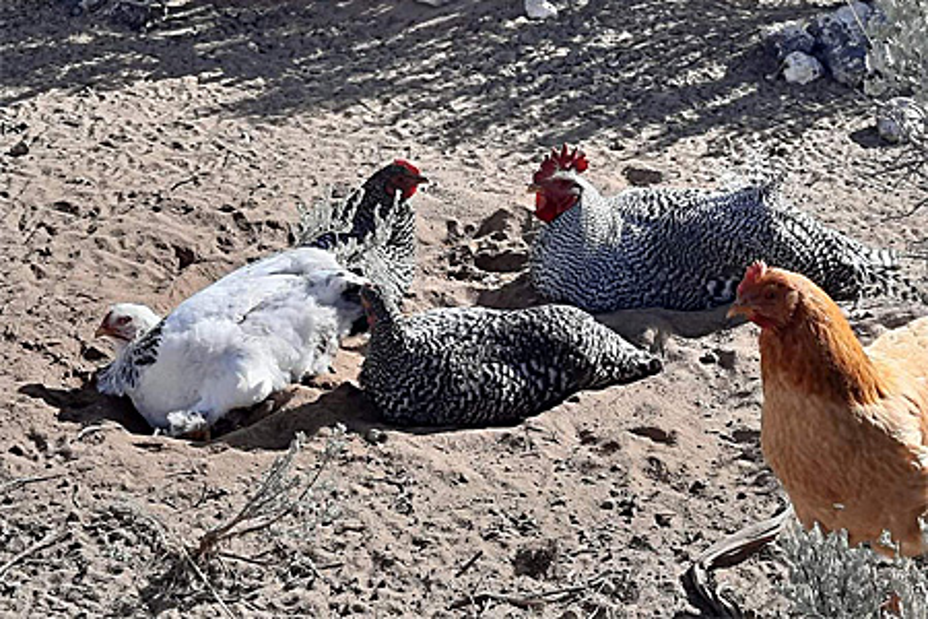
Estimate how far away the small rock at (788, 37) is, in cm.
953.9
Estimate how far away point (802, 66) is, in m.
9.36
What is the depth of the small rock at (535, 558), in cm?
479.1
